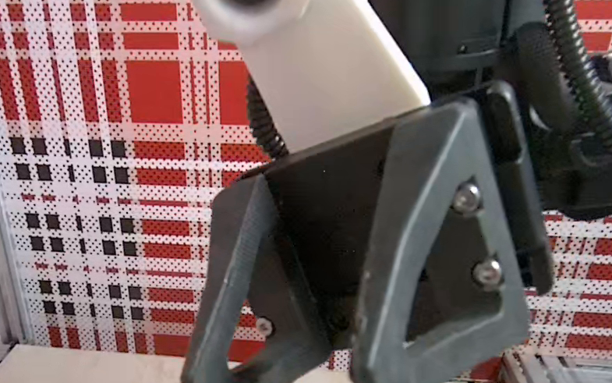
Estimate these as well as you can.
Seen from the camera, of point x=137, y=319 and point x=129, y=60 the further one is point x=137, y=319.
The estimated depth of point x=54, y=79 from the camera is 0.652 m.
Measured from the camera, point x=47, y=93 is 0.657 m away.
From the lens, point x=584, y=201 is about 0.245 m away.
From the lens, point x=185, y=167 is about 0.685 m away.
